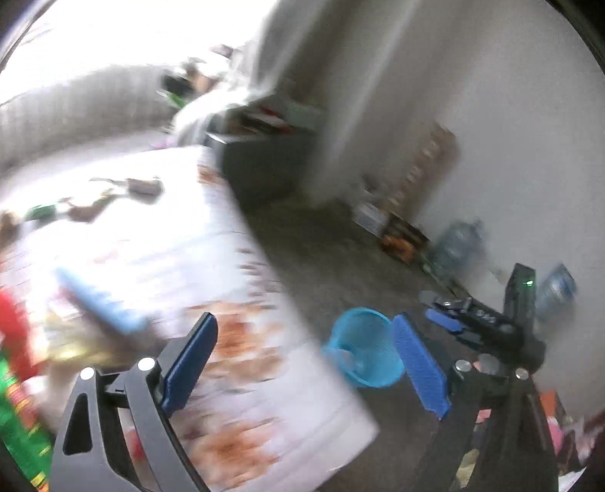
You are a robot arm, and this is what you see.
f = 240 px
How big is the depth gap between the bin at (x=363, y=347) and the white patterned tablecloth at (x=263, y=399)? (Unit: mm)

The front-to-back separation from the white patterned tablecloth at (x=263, y=399) back to the bin at (x=363, y=347) is 558 mm.

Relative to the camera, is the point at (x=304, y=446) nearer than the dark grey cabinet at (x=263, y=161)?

Yes.

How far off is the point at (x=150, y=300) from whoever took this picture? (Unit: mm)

The distance from the camera to the point at (x=150, y=300) is 240 mm.

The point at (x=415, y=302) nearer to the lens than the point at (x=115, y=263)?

No.

